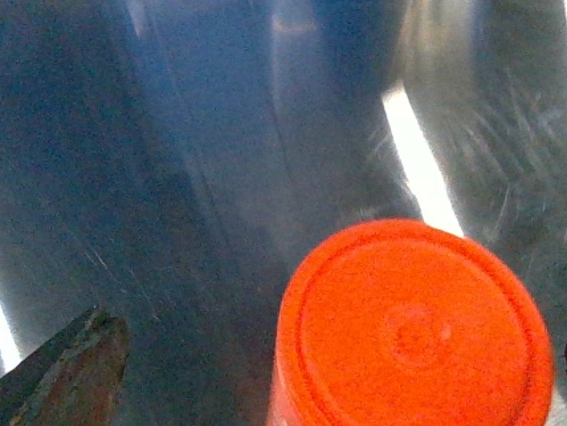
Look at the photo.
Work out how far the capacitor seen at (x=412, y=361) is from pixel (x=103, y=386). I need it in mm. 52 millimeters
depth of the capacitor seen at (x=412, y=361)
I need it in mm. 86 millimeters
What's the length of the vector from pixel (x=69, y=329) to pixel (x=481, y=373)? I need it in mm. 68 millimeters
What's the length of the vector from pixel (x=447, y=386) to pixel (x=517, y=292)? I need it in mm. 22 millimeters
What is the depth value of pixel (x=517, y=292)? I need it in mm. 92 millimeters
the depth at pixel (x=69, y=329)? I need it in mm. 89 millimeters
